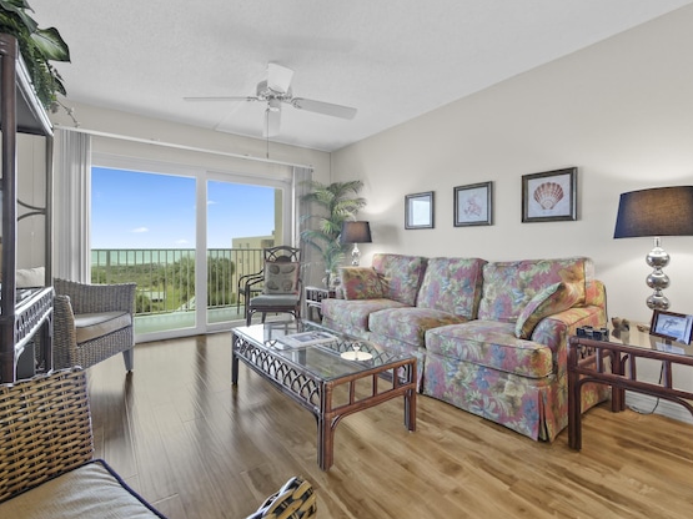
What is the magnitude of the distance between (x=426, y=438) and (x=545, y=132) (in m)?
2.46

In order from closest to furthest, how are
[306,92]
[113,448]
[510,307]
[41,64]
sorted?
1. [41,64]
2. [113,448]
3. [510,307]
4. [306,92]

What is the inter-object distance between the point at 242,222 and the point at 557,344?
3.84 m

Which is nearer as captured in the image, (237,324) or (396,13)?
(396,13)

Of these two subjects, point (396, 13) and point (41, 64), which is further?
point (396, 13)

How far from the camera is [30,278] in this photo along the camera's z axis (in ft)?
8.19

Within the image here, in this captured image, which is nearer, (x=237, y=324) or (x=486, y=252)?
(x=486, y=252)

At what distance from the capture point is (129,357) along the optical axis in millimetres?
2889

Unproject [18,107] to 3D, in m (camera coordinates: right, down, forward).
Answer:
(-1.47, -0.68, 1.54)

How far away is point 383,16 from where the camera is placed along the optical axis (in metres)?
2.18

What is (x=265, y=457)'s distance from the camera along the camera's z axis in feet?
5.79

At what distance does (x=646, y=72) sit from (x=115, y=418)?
400 centimetres

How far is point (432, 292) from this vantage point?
3.23m

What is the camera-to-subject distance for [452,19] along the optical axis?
220 centimetres

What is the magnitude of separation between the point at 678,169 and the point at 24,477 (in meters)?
3.34

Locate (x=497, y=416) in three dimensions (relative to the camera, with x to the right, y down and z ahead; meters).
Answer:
(0.88, 0.92, 2.11)

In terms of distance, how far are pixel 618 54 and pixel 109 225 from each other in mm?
4802

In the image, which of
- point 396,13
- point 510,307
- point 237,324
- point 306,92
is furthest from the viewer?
point 237,324

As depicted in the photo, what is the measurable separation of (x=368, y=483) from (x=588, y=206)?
2.40 metres

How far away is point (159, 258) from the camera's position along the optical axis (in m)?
4.21

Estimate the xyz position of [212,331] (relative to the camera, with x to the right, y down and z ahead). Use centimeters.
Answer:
(-165, 88, 436)

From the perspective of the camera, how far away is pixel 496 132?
3.16 m

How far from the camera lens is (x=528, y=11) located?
7.04 ft
